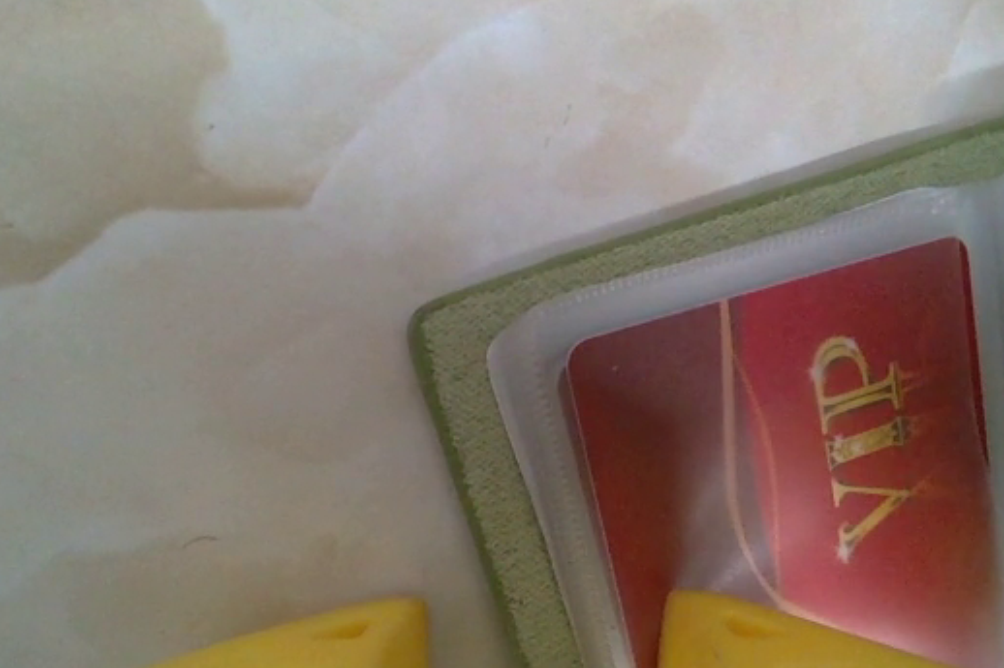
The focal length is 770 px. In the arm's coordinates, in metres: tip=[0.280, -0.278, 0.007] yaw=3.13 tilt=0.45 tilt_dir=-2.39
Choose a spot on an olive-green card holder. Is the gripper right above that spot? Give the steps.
Olive-green card holder: at (497, 523)
Where the gripper would land: (539, 614)
Error right in the picture ≈ -0.005 m
Error up in the picture ≈ 0.013 m
Picture right, in the arm's axes = (cos(yaw), sin(yaw)) = (cos(3.13), sin(3.13)) = (-1.000, 0.012)
Picture up, in the arm's axes = (-sin(yaw), cos(yaw)) = (-0.012, -1.000)
Move = error right · picture right + error up · picture up = -0.005 · (-1.000, 0.012) + 0.013 · (-0.012, -1.000) = (0.005, -0.013) m
Target = tip + move = (0.280, -0.278) + (0.005, -0.013) = (0.285, -0.291) m
Length of the move = √(0.005² + (-0.013)²) = 0.014 m
Lined up (within 0.02 m)? 0.014 < 0.02, so yes
